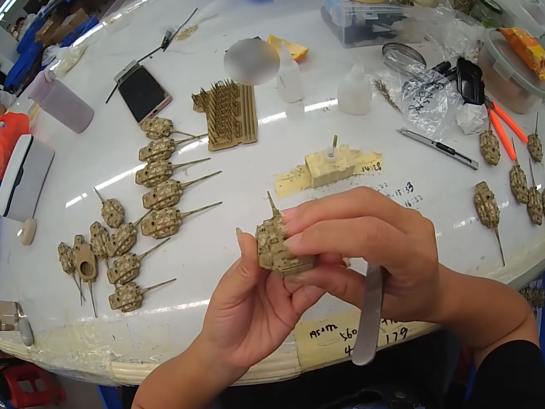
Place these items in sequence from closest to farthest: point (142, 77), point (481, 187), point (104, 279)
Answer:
point (481, 187), point (104, 279), point (142, 77)

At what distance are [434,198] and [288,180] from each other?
0.628 ft

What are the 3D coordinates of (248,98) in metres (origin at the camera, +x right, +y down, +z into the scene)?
(-0.037, -0.161, 0.360)

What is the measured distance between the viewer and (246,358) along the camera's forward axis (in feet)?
0.540

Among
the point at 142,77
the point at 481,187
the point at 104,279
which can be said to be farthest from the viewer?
the point at 142,77

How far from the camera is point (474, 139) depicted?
28.4 cm

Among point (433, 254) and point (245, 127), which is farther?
point (245, 127)

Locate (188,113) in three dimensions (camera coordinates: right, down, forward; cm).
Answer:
(-13.4, -14.8, 37.4)

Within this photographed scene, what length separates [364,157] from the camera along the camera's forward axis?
0.996 feet

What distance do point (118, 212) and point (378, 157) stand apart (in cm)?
37.6

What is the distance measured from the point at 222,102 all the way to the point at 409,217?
0.321 metres

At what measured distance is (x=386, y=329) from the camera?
0.242 metres

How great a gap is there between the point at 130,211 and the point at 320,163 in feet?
0.932

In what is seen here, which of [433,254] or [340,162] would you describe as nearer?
[433,254]

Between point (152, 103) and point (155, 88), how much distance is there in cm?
3.9

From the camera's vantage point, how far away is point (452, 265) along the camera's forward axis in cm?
24.8

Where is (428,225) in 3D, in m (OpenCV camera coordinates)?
(0.087, 0.011, 0.123)

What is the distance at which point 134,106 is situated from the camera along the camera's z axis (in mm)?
397

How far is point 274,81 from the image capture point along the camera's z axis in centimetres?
36.5

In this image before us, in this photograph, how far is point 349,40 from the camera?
36.0cm

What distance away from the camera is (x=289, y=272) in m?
0.126

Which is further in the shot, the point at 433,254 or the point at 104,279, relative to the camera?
the point at 104,279

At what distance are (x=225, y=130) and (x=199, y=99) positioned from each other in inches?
3.39
